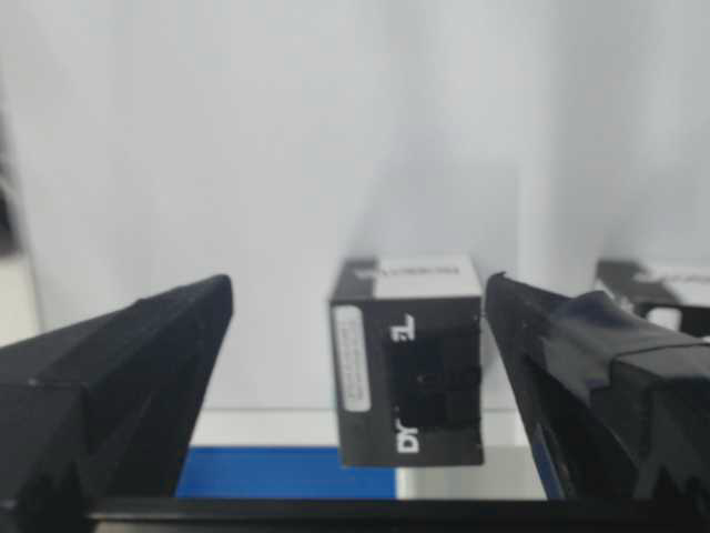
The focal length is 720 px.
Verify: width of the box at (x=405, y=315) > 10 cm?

No.

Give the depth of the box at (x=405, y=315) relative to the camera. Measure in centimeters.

~22.3 cm.

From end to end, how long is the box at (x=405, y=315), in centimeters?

~7.3 cm.

